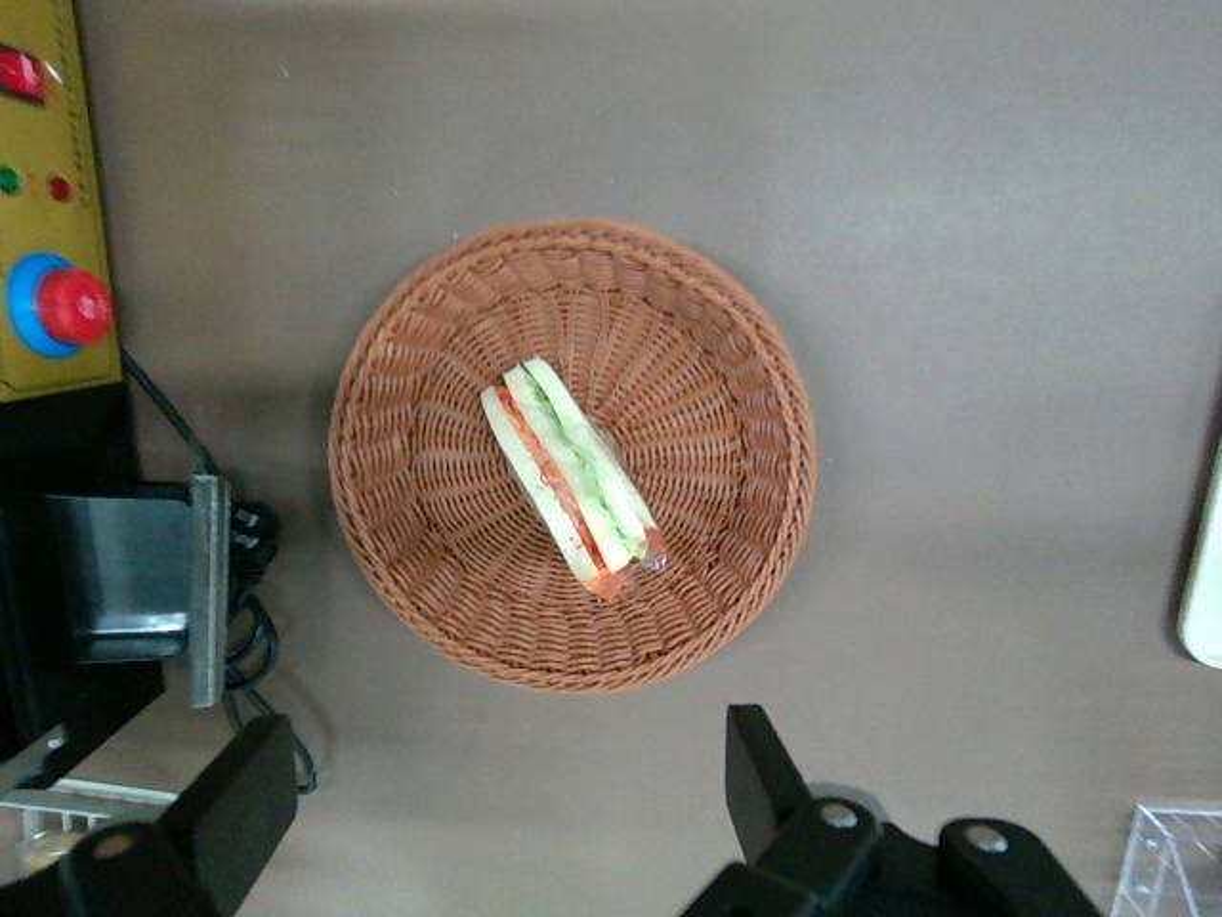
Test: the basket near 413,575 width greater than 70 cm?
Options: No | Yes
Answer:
No
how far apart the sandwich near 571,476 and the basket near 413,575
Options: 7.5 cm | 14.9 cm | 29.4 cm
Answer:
14.9 cm
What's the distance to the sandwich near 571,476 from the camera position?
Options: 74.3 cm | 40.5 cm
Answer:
40.5 cm
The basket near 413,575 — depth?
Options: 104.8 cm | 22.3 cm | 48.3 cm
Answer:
48.3 cm
